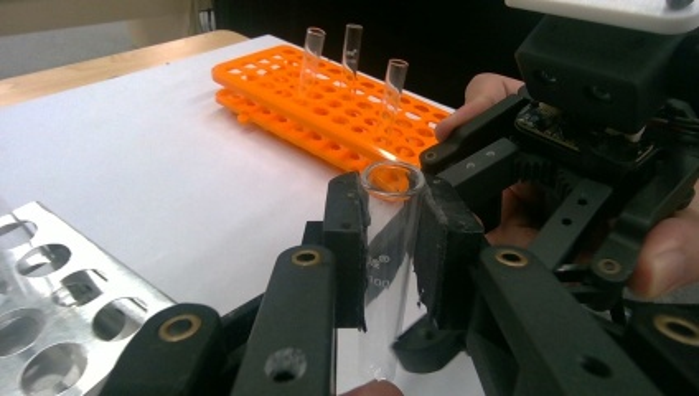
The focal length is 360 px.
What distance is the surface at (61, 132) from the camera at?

around 0.327 m

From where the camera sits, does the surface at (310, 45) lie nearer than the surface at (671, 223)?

no

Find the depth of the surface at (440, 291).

around 0.084 m

